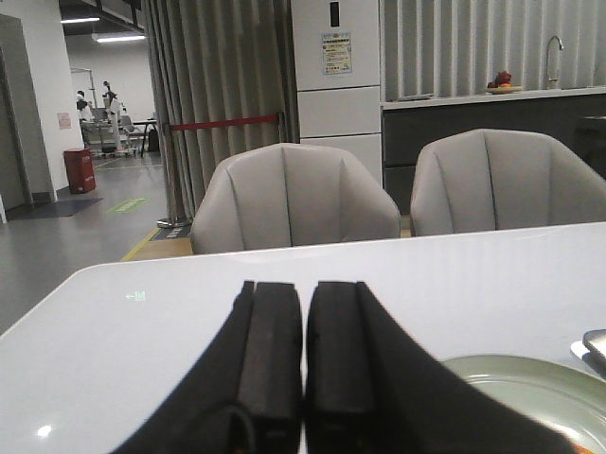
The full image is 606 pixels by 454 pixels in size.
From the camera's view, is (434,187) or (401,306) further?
(434,187)

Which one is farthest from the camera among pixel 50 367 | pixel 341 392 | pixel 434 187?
pixel 434 187

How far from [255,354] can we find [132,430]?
1.337 feet

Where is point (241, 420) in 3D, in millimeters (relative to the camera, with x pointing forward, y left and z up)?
(71, 9, -32)

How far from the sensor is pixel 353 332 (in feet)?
0.32

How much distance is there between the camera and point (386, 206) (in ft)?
3.59

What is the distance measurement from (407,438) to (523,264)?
2.455ft

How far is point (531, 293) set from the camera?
629 millimetres

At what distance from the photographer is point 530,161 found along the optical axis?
1187 mm

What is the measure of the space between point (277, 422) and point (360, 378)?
0.76 inches

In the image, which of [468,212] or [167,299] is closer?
[167,299]

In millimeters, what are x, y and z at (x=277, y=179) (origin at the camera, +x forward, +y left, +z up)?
(1184, 66, 69)

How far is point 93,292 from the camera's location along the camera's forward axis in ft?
2.37

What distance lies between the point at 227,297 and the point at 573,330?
44.5 cm

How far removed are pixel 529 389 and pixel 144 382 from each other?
0.38 metres

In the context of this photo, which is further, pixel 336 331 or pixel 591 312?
pixel 591 312

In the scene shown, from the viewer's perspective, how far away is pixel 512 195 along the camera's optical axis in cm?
119.7

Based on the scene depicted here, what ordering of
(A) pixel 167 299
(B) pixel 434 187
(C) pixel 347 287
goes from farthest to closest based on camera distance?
(B) pixel 434 187 > (A) pixel 167 299 > (C) pixel 347 287

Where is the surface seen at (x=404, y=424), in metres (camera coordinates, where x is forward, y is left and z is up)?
(0.066, -0.014, -0.031)

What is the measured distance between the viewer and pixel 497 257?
0.77 m

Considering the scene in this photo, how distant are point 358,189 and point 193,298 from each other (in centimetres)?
56.1

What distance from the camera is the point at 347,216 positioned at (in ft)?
3.74

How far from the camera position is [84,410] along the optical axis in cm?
45.6
